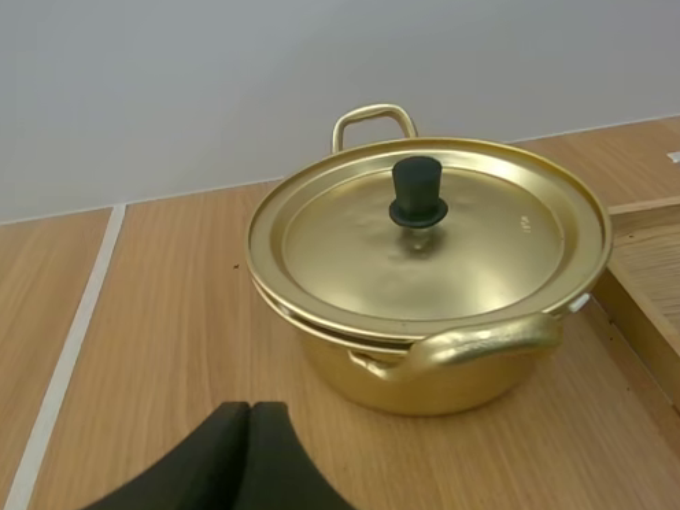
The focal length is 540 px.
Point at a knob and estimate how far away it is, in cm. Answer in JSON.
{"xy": [417, 206], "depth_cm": 24.9}
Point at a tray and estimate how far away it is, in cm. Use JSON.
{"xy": [666, 291], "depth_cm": 29.1}
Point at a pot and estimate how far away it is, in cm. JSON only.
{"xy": [427, 263], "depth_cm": 23.5}
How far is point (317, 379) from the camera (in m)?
0.288
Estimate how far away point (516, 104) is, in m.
0.442
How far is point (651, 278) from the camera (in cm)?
30.0
